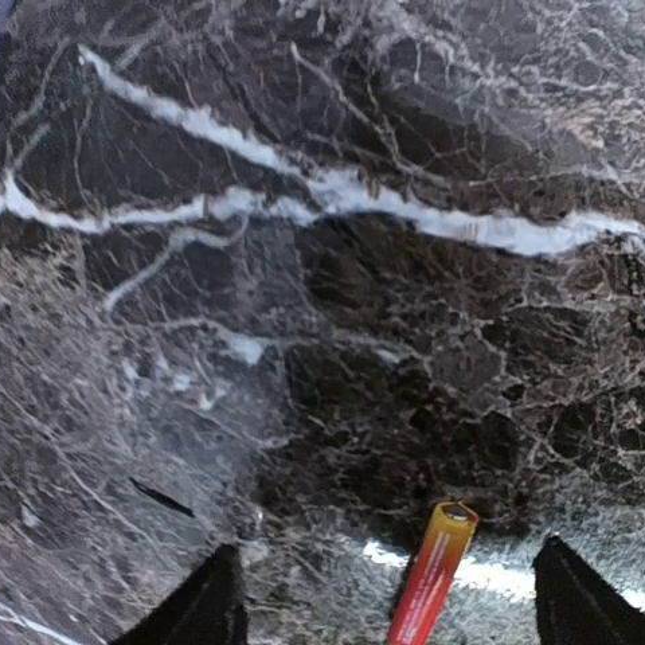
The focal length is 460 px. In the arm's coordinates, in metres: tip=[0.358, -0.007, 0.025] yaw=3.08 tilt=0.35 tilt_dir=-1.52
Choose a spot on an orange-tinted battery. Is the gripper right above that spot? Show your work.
Orange-tinted battery: pixel (453, 523)
Going straight down, the gripper lands at: (393, 543)
Error right in the image ≈ 0.013 m
Error up in the image ≈ 0.011 m
Image right, in the arm's axes = (cos(yaw), sin(yaw)) = (cos(3.08), sin(3.08)) = (-0.998, 0.062)
Image up, in the arm's axes = (-sin(yaw), cos(yaw)) = (-0.062, -0.998)
Move = error right * image right + error up * image up = 0.013 * (-0.998, 0.062) + 0.011 * (-0.062, -0.998) = (-0.014, -0.010) m
Goal = tip + move = (0.358, -0.007) + (-0.014, -0.010) = (0.344, -0.017) m
Length of the move = sqrt((-0.014)^2 + (-0.010)^2) = 0.017 m
Lined up (within 0.02 m)? 0.017 < 0.02, so yes
